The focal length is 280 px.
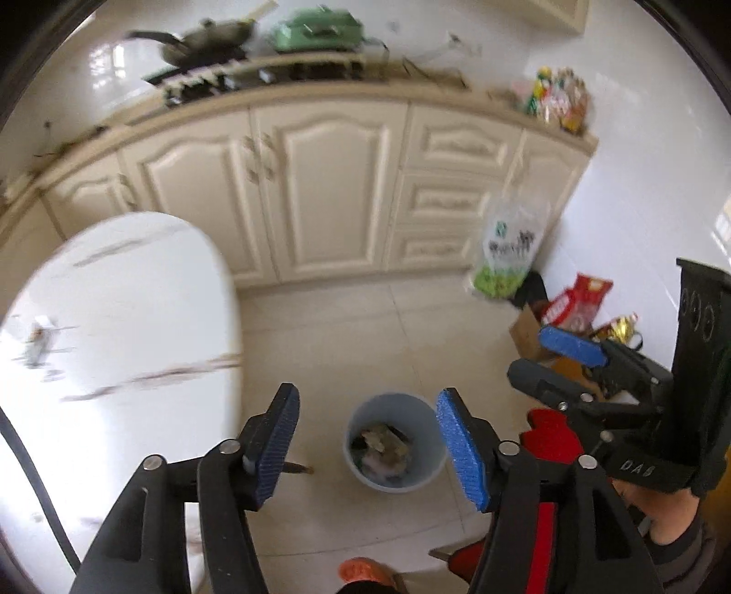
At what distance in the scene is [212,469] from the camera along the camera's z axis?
6.9 centimetres

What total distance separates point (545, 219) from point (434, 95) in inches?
28.72

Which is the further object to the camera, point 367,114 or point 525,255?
point 525,255

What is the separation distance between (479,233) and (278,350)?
940 mm

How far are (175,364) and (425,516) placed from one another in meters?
0.91

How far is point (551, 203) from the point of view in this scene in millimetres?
1029

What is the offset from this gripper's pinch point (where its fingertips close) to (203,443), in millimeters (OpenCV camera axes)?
(-153, 89, 108)

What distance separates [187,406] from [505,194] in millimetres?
1173

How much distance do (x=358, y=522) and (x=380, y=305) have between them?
0.86 meters

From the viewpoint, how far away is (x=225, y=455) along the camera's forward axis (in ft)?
0.25

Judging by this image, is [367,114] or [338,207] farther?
[338,207]

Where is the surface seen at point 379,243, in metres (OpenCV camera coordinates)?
(0.073, -0.271, 1.096)

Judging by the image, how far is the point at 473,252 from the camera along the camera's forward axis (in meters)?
1.23

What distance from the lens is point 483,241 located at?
1137 mm

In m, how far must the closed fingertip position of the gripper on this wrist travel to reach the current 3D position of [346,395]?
0.94

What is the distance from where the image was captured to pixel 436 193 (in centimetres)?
94.3

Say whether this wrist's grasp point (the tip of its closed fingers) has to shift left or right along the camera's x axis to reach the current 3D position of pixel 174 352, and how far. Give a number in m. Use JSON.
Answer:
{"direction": "left", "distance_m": 0.213}

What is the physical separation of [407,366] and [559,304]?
2.319 ft

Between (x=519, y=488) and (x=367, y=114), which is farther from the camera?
(x=367, y=114)

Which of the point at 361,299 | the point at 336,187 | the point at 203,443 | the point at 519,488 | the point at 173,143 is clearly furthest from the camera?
the point at 361,299

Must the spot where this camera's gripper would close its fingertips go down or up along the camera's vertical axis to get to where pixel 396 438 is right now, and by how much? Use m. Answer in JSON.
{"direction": "down", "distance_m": 0.378}

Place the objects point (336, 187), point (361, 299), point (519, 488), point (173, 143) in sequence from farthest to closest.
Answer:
point (361, 299)
point (336, 187)
point (173, 143)
point (519, 488)

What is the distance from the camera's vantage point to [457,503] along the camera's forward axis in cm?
83.6

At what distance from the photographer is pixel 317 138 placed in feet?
2.31

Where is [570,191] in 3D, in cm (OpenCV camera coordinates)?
(93.4, -55.1, 98.4)

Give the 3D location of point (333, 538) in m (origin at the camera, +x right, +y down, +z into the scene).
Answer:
(-0.086, 0.705, 0.741)

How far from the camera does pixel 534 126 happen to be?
0.73 meters
